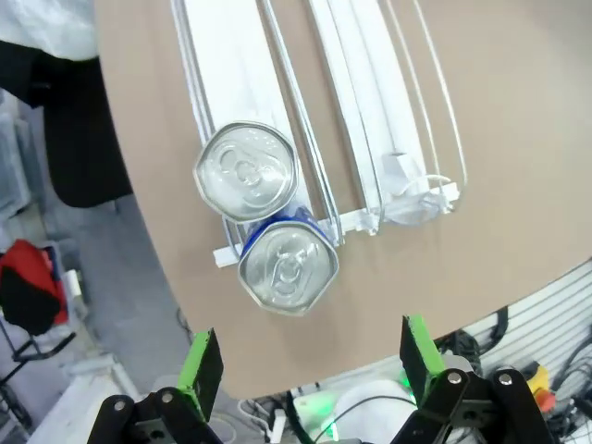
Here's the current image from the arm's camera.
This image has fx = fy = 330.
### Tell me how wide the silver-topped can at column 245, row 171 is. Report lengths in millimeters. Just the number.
51

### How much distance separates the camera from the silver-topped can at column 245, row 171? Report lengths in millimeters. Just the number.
162

